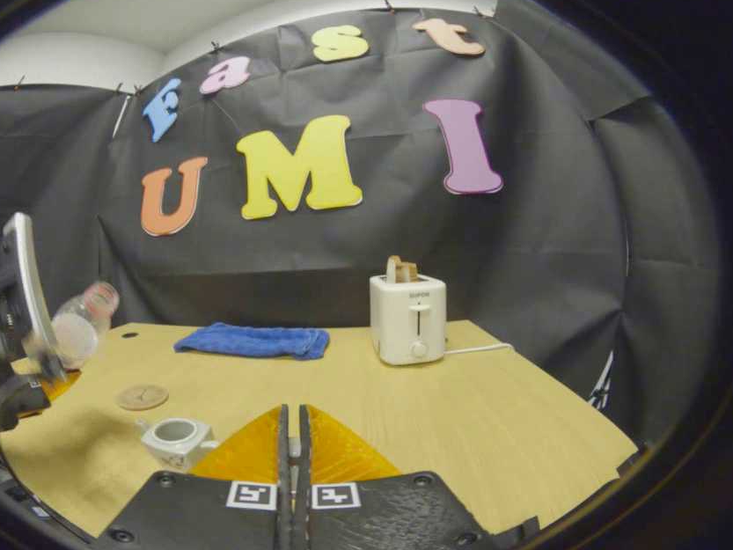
sensor-to-surface at <464, 359> distance ... 49.6 centimeters.
the surface at <150, 311> or the surface at <349, 165> farther away ... The surface at <150, 311>.
d(the surface at <157, 320>, the surface at <464, 359>) ... 99.2 centimeters.
range the surface at <324, 385> to the surface at <150, 311> ... 81.7 centimeters.
range to the surface at <241, 225> ... 75.3 centimeters.
straight-line distance the surface at <241, 225> to the surface at <158, 457> ... 73.2 centimeters.
closest between the surface at <324, 385> and the surface at <158, 457> ... The surface at <158, 457>.
the surface at <157, 320> z distance from camera ... 79.9 centimeters.
